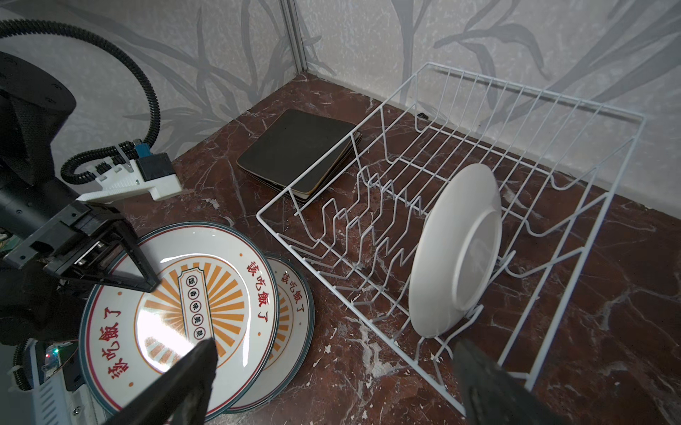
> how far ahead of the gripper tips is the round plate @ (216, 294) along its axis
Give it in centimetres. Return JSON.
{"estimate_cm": 15.6}
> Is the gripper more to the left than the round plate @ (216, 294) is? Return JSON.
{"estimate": false}
